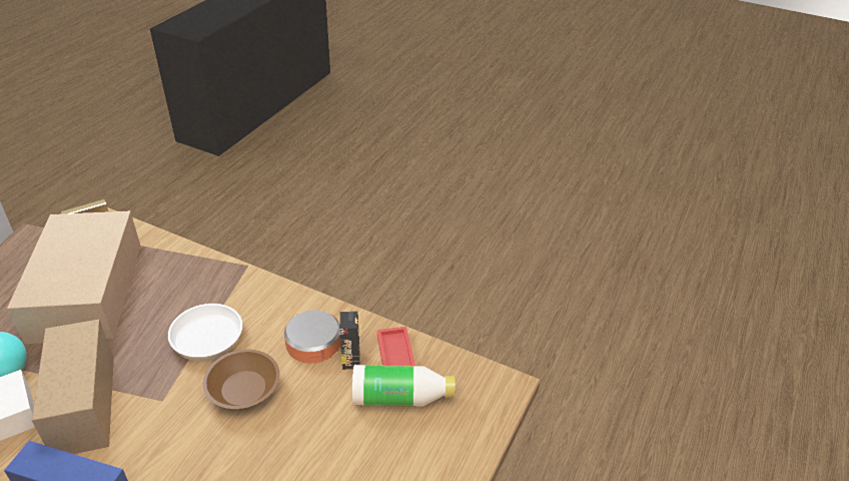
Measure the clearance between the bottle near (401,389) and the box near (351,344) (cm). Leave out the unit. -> 2.3
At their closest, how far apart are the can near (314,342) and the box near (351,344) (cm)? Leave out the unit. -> 0.7
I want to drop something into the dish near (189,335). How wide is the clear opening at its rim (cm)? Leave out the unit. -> 10.4
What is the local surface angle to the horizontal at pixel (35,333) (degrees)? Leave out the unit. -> 90
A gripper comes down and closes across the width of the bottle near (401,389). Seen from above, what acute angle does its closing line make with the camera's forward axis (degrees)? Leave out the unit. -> 0
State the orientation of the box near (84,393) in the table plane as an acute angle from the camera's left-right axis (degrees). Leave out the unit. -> 74
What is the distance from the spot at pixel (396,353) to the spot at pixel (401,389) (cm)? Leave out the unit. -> 10.9
